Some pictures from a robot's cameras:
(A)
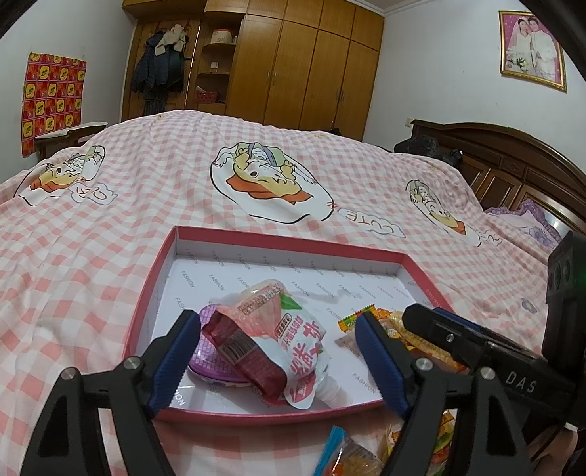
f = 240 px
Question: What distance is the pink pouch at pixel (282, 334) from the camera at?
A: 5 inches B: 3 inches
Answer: A: 5 inches

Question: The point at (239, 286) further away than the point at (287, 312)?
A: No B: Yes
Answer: B: Yes

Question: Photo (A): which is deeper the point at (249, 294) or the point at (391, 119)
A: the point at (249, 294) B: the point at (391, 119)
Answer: B: the point at (391, 119)

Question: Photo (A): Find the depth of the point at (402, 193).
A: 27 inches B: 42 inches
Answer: A: 27 inches

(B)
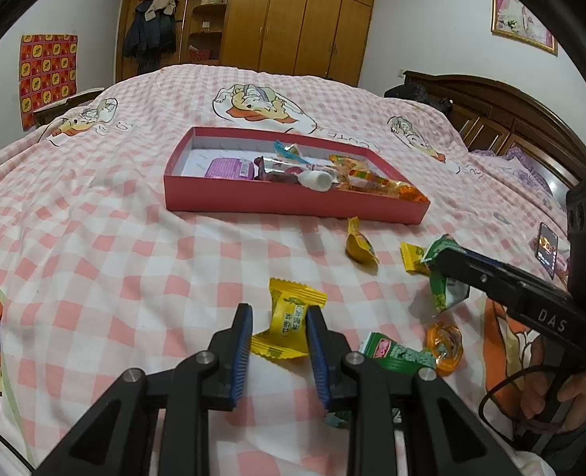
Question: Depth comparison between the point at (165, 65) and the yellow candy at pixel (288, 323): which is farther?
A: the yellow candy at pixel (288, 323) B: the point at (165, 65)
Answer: B: the point at (165, 65)

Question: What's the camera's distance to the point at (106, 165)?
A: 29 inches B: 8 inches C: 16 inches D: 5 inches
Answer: B: 8 inches

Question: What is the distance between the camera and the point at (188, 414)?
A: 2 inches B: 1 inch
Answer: A: 2 inches

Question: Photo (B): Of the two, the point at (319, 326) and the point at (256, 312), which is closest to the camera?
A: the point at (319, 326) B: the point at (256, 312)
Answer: A: the point at (319, 326)

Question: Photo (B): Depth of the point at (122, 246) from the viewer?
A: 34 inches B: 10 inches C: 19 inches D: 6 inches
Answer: D: 6 inches

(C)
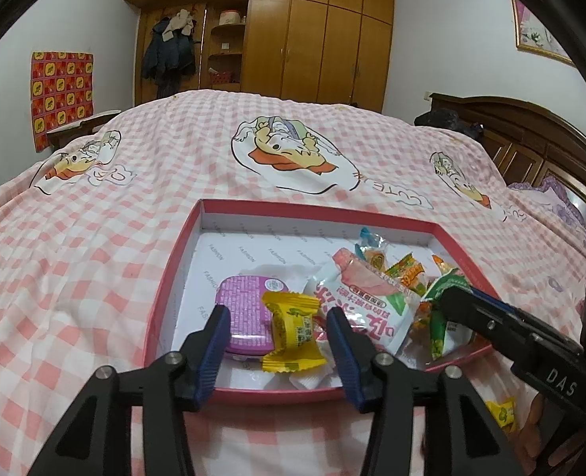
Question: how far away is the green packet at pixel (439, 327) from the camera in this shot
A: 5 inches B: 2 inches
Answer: A: 5 inches

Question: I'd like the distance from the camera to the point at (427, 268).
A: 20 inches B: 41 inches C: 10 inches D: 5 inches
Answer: C: 10 inches

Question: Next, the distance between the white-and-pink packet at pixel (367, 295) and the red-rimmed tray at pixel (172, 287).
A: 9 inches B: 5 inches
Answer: B: 5 inches

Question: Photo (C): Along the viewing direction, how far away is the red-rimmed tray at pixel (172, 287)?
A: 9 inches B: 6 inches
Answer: B: 6 inches

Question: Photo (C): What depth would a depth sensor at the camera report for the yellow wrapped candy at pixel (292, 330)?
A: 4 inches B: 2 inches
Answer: A: 4 inches

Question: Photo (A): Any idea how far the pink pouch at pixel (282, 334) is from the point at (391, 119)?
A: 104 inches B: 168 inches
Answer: A: 104 inches

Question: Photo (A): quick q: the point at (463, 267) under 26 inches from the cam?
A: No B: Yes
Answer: B: Yes

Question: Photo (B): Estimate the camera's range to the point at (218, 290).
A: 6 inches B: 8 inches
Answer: A: 6 inches

